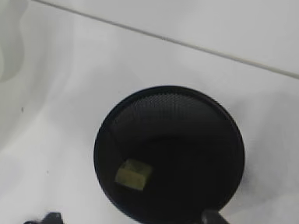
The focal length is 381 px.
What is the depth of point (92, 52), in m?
0.349
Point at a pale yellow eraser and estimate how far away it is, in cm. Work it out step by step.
Pixel: (134, 175)
Endpoints: (120, 168), (146, 180)
Apparent size = √((146 − 120)² + (180 − 168)²) = 29 px
Physical size ≈ 2.2 cm
Depth = focal length × physical size ÷ apparent size = 381 × 2.2 ÷ 29 = 28.9 cm
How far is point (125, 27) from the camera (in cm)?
35.5
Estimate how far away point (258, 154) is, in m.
0.305
